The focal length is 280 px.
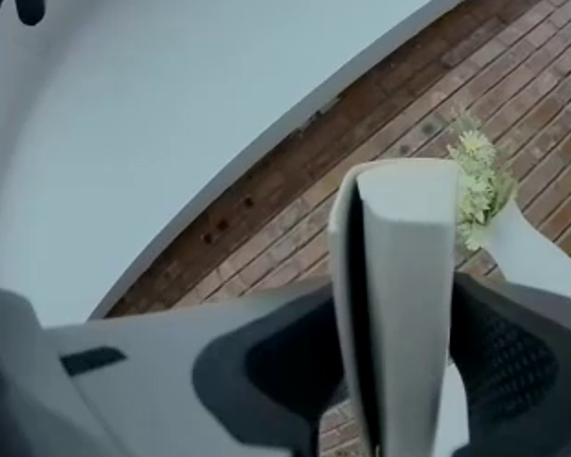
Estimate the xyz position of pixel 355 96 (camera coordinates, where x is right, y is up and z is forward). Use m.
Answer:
(0.180, 0.370, 0.714)

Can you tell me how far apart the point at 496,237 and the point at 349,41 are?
583 millimetres

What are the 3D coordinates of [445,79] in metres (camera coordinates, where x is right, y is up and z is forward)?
(0.412, 0.392, 0.584)

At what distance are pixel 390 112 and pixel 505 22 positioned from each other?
469 millimetres

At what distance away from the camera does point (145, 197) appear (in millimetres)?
929

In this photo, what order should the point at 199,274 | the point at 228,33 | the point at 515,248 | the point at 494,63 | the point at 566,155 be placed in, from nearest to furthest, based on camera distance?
the point at 515,248 < the point at 566,155 < the point at 494,63 < the point at 228,33 < the point at 199,274

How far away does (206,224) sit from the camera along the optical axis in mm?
989

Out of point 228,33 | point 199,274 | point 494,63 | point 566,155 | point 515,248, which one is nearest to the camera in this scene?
point 515,248

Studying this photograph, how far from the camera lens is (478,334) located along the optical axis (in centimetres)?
8.4

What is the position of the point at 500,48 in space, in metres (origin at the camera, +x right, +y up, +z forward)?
(0.567, 0.481, 0.492)

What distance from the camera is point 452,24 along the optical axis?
1.807 ft

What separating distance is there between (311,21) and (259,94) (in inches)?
9.74

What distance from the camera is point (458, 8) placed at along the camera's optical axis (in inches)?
21.00

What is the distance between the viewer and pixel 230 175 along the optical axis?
822 mm

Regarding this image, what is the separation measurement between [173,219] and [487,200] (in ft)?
2.72

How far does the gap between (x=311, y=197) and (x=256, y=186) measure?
7.34 inches

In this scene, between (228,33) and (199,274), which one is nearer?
(228,33)

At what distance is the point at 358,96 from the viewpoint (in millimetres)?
709

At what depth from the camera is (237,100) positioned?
74.2 centimetres

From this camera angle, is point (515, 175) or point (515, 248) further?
point (515, 175)

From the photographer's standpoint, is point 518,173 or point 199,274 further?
point 199,274

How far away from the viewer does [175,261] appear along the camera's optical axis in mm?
1072

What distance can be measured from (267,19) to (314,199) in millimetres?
547
